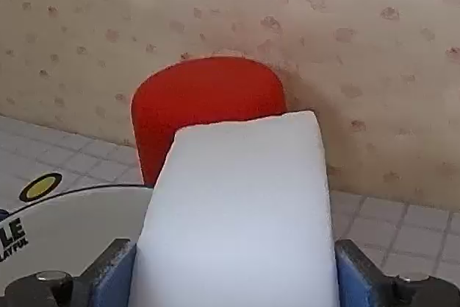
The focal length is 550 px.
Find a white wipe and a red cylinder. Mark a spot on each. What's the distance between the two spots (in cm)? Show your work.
White wipe: at (233, 273), depth ≈ 12.5 cm
Red cylinder: at (217, 87), depth ≈ 25.3 cm
Offset in the image plane ≈ 5.2 cm
Depth offset = 25.3 - 12.5 = 12.8 cm
Distance = sqrt(offset in the image plane^2 + depth offset^2) = sqrt(5.2^2 + 12.8^2) = 13.8 cm
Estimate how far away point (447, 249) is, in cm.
24.2
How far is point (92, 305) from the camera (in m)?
0.093
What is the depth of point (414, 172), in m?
0.269
